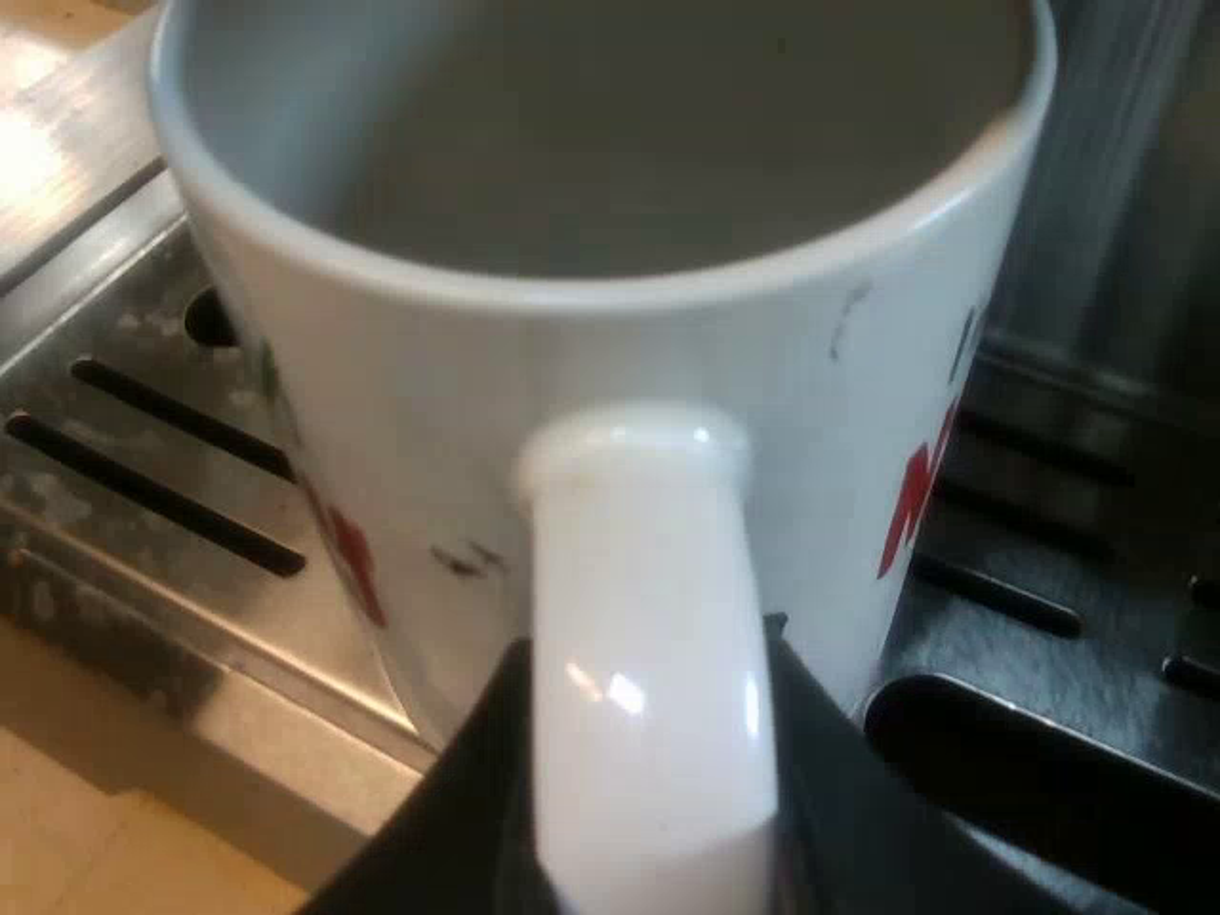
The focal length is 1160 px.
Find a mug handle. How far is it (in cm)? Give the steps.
Position in the image: (647, 630)
Opposite edges: (530, 664), (766, 657)
Size in pixels = √((766 − 530)² + (664 − 657)²) = 236 px
True size ≈ 1.7 cm
Distance = focal length × true size / size in pixels = 1160 × 1.7 / 236 = 8.4 cm
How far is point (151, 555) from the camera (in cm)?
19.1
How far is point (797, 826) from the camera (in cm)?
7.8
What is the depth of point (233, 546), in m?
0.20
